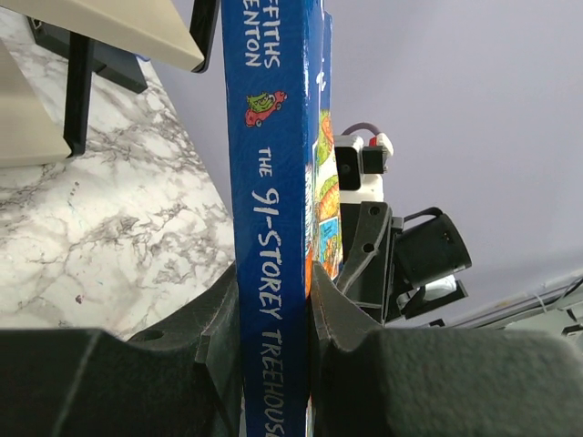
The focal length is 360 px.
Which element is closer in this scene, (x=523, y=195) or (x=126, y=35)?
(x=126, y=35)

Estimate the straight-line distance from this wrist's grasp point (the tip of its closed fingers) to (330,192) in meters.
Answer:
0.053

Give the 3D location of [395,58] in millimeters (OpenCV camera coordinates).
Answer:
(199, -324, 699)

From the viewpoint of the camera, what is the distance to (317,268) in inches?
5.07

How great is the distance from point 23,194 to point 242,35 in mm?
405

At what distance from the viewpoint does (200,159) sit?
0.810 metres

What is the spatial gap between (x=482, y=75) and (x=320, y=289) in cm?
73.0

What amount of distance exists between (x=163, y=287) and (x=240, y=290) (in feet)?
1.471

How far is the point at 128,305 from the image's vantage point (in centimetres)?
44.7

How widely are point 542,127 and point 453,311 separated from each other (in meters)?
0.419

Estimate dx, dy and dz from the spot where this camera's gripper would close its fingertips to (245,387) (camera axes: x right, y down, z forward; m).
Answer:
(-0.010, 0.037, -0.029)

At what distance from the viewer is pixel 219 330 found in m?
0.081

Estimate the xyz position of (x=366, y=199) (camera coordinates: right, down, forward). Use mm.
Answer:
(60, -19, 297)

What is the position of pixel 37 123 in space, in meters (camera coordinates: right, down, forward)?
(-0.294, -0.114, 0.404)

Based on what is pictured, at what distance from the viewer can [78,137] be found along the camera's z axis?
0.450m

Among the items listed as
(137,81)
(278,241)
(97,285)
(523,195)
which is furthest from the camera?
(523,195)

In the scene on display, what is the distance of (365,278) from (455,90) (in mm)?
586

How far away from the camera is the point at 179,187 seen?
2.232 feet

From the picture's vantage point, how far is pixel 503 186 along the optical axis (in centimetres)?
71.6

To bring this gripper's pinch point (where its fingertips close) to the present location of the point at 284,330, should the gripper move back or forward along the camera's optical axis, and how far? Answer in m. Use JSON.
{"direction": "back", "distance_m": 0.037}

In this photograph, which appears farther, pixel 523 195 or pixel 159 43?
pixel 523 195

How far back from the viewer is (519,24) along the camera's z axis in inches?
25.15

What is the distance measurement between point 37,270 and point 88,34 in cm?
24.8

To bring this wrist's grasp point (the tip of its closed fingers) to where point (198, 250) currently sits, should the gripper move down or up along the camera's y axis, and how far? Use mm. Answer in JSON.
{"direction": "down", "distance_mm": 31}

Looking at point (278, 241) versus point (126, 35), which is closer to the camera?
point (278, 241)

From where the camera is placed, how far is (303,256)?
0.343ft

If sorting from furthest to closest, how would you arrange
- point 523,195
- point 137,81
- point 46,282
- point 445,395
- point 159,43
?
point 523,195 > point 137,81 > point 46,282 > point 159,43 > point 445,395
